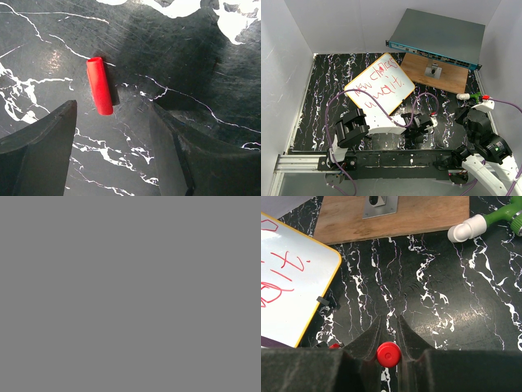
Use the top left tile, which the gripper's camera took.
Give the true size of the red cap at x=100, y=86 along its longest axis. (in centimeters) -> Estimated 4.3 cm.
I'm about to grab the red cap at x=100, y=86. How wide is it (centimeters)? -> Best guess: 1.3 cm.
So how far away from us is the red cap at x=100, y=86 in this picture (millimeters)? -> 149 mm.
